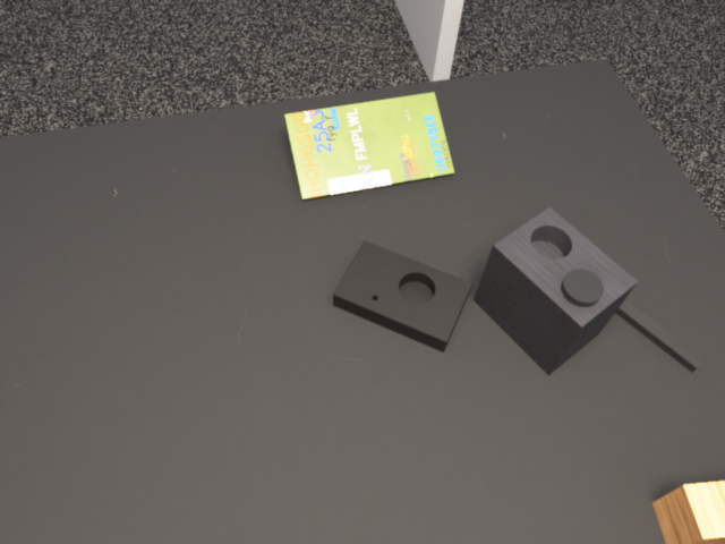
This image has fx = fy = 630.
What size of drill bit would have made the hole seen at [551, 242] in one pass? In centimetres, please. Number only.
3
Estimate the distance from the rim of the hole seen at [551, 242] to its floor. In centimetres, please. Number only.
2
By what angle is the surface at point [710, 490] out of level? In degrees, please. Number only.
0
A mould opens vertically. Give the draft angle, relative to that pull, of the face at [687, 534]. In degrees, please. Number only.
0
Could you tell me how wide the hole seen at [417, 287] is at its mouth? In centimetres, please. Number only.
3
